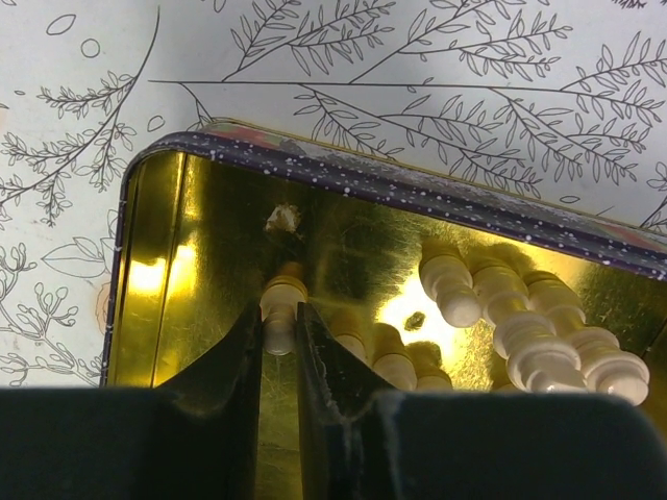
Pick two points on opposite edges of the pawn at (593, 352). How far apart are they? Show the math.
Actual span ~ 4.6 cm
Opposite edges: (528, 287), (642, 402)
Span in the image = sqrt((642 - 528)**2 + (402 - 287)**2) = 162 px
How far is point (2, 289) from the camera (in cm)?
18.1
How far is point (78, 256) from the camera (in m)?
0.172
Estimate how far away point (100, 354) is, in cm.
18.8
